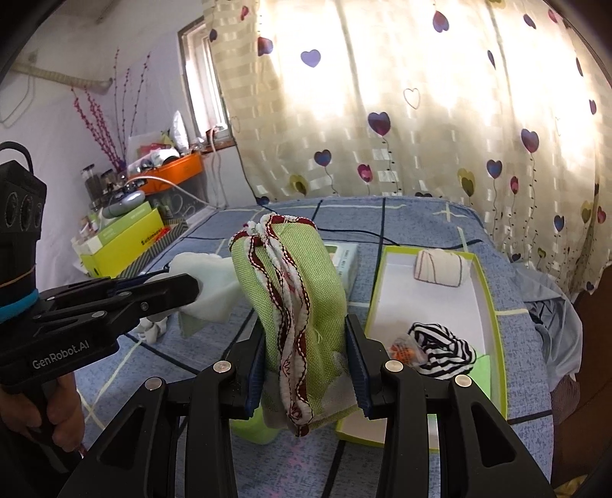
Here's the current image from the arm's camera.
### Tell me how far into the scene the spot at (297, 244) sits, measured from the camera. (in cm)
approximately 12.1 cm

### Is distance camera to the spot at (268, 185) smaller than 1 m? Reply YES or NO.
YES

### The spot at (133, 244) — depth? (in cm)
approximately 54.3 cm

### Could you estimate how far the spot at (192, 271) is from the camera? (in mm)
approximately 140 mm

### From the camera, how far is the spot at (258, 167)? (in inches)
approximately 24.9 in

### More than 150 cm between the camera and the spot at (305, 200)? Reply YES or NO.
NO

